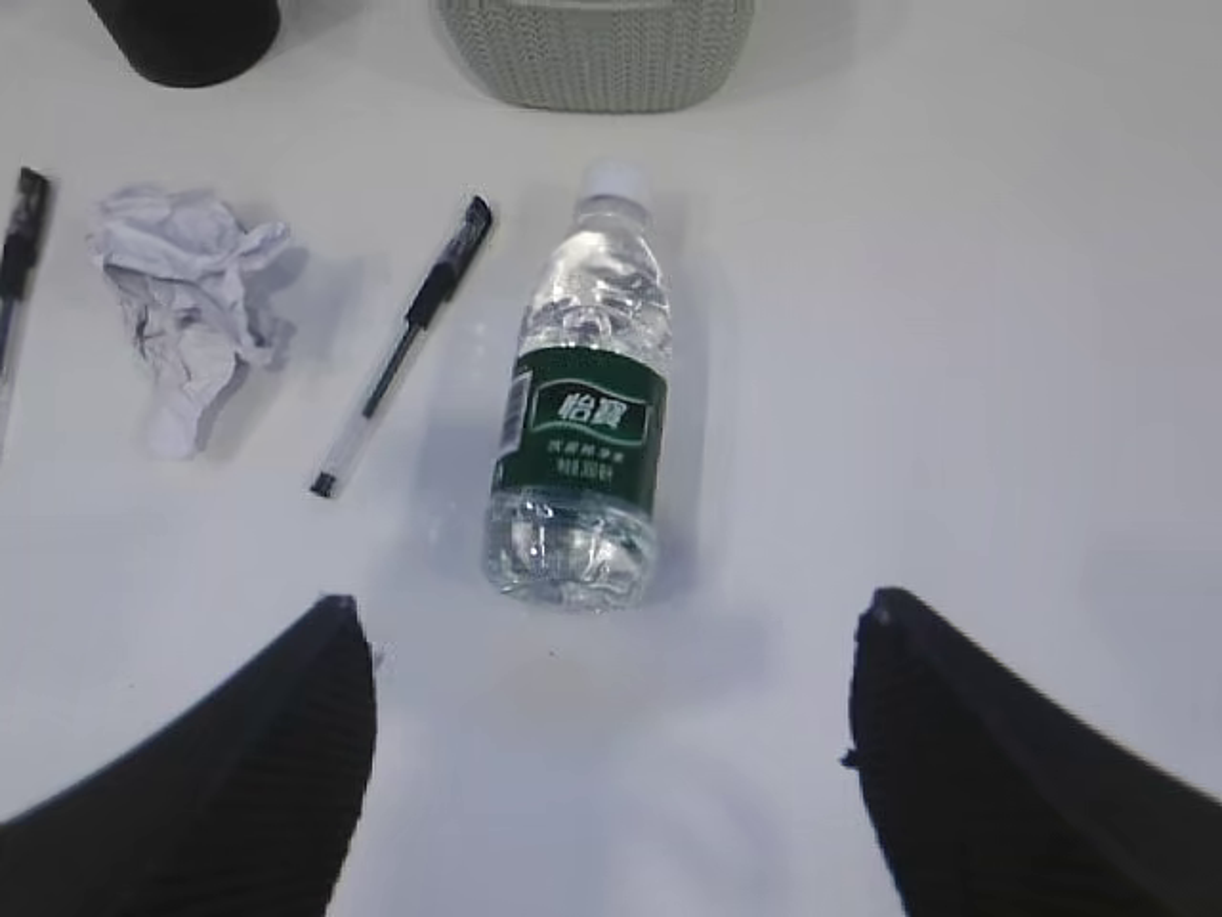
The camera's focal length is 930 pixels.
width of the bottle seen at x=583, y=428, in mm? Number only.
58
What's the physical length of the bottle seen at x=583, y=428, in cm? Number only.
16.7
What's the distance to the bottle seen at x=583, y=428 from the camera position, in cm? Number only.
32.4
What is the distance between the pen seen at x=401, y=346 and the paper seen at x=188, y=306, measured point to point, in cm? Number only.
8.3
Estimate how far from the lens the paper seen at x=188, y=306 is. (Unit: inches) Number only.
14.4
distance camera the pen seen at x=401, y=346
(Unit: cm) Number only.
39.9
